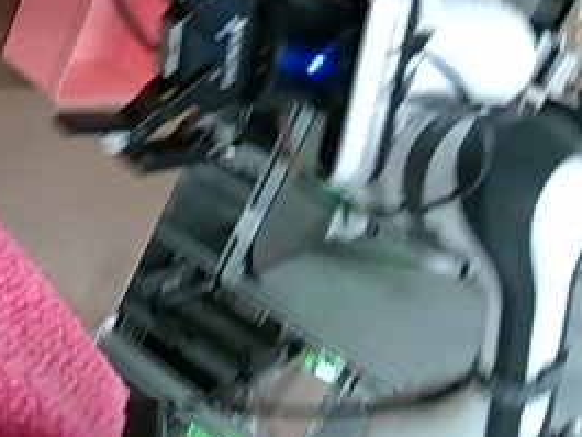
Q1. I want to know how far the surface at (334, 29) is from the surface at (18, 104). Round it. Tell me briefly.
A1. Roughly 25 in in a straight line.

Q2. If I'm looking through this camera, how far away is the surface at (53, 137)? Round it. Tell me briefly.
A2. Looks like 45 in.

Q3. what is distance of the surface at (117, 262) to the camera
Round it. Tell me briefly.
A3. 62 in or so.

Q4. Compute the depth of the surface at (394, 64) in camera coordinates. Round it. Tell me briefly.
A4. Depth: 21 in.

